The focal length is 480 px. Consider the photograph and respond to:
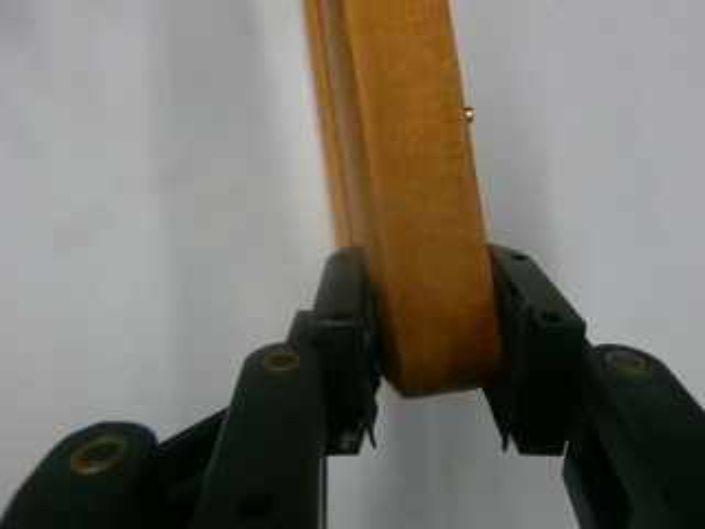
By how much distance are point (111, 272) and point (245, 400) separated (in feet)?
0.476

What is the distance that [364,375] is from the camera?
3.05 inches

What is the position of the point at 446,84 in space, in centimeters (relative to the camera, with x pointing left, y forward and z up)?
(-1.6, 8.2, 3.1)

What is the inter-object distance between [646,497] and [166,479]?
0.188 feet

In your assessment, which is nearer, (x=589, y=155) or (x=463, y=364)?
(x=463, y=364)

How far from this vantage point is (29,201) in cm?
18.3

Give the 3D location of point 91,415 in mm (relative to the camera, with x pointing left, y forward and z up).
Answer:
(96, 180, -55)

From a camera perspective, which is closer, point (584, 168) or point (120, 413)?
point (120, 413)

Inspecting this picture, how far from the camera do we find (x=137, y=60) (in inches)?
7.61

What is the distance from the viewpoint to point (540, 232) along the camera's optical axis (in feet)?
0.715

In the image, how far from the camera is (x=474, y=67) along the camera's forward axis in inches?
8.61

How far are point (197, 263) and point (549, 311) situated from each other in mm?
149

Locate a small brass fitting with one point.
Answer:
[470, 113]

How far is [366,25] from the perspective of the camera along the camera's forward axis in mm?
80

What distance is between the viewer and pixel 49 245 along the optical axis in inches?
7.19

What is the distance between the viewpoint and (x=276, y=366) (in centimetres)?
7.1

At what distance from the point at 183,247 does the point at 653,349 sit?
21.9 centimetres
